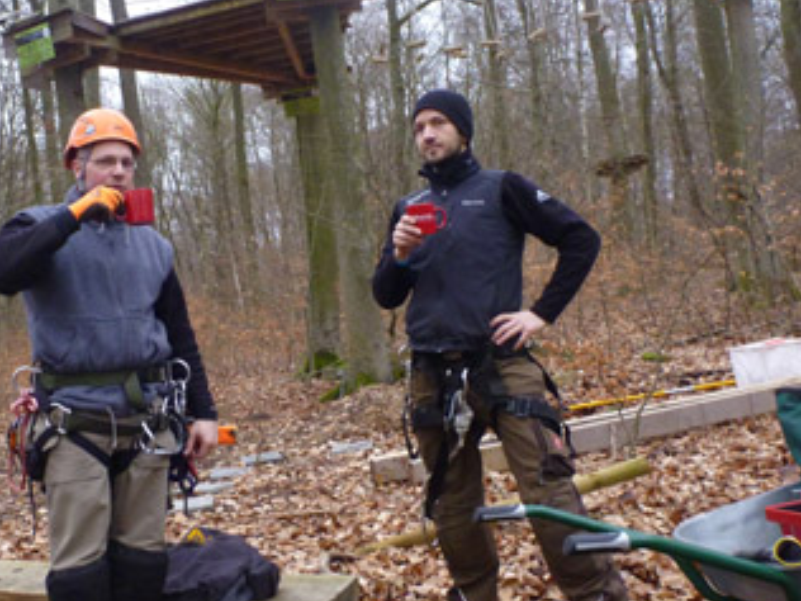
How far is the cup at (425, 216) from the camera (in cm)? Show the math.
Opposite edges: (405, 215), (446, 215)
Real size ≈ 11.5 cm
Apparent size = 446 - 405 = 41 px
Focal length ≈ 820 px
Distance = focal length × real size / apparent size = 820 × 11.5 / 41 = 230.0 cm
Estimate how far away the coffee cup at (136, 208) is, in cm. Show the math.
Opposite edges: (138, 187), (138, 225)
Real size ≈ 10.1 cm
Apparent size = 225 - 187 = 38 px
Distance = focal length × real size / apparent size = 820 × 10.1 / 38 = 217.9 cm
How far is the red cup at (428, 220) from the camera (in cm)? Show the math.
Opposite edges: (405, 215), (446, 215)
Real size ≈ 11.5 cm
Apparent size = 446 - 405 = 41 px
Distance = focal length × real size / apparent size = 820 × 11.5 / 41 = 230.0 cm
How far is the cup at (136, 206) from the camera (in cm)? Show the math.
Opposite edges: (138, 187), (138, 225)
Real size ≈ 10.1 cm
Apparent size = 225 - 187 = 38 px
Distance = focal length × real size / apparent size = 820 × 10.1 / 38 = 217.9 cm
